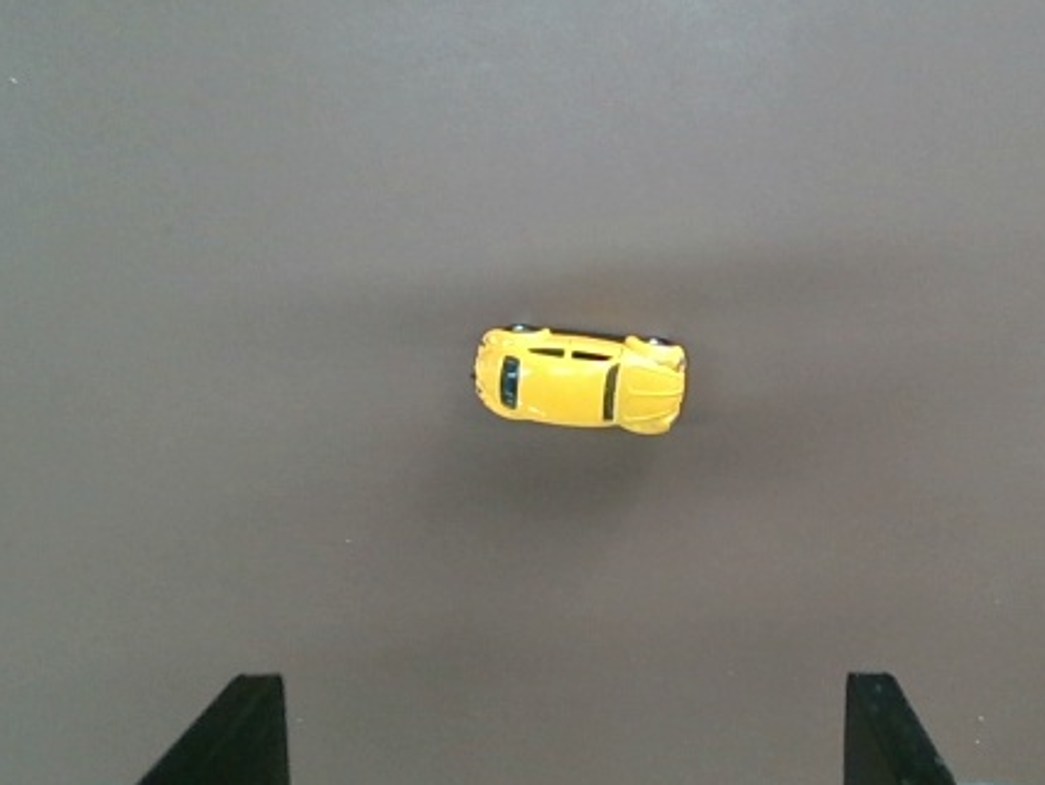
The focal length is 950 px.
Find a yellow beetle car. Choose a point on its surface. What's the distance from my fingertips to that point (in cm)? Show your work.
Where the fingertips would meet: at (568, 694), depth ≈ 16.4 cm
Yellow beetle car: at (535, 374), depth ≈ 46.1 cm
Ahead = object depth - fingertip depth = 46.1 - 16.4 = 29.7 cm
Right of the fingertips ≈ -3.4 cm
Down from the fingertips ≈ -4.3 cm
Straight-line distance = √(ahead² + right² + down²) = √(29.7² + (-3.4)² + (-4.3)²) = 30.2 cm
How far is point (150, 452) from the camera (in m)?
0.504
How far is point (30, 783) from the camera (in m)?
0.549
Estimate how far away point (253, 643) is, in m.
0.529
